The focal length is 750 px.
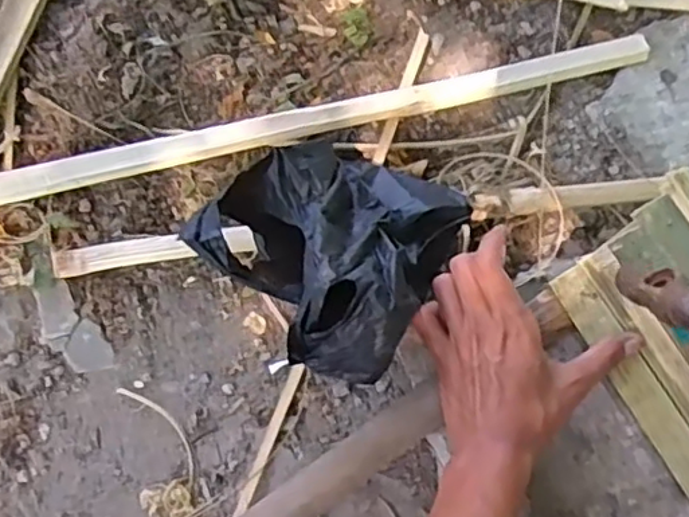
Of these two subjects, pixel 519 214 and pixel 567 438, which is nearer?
pixel 567 438

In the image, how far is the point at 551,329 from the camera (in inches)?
22.74

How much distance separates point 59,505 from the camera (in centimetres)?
61.1

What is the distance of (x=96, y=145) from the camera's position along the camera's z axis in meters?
0.666

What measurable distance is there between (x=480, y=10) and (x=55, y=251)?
1.510 ft

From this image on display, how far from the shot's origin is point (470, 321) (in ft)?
1.763

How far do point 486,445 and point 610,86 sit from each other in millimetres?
385

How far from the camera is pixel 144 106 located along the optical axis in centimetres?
67.6

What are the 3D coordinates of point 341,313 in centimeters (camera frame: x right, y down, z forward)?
(-0.2, 3.8, 51.4)

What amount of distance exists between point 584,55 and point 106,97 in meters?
0.437

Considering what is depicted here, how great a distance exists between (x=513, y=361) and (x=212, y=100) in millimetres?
375

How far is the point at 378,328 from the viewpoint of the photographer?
19.99 inches

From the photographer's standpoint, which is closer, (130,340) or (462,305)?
(462,305)

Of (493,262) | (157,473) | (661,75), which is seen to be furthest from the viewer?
(661,75)

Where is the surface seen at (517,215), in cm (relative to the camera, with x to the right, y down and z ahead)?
(15.0, -3.7, 65.1)

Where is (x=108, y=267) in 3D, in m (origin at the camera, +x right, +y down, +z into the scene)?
(-0.206, 0.008, 0.649)

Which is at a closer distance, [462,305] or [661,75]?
[462,305]

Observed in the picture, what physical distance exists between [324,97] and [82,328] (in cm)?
30.5

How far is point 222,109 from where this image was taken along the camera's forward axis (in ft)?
2.303

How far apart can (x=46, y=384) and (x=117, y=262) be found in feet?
0.389

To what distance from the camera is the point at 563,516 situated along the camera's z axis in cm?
54.9

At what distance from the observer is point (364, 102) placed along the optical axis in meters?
0.674

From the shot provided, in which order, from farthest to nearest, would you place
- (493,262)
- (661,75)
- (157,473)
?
(661,75), (157,473), (493,262)
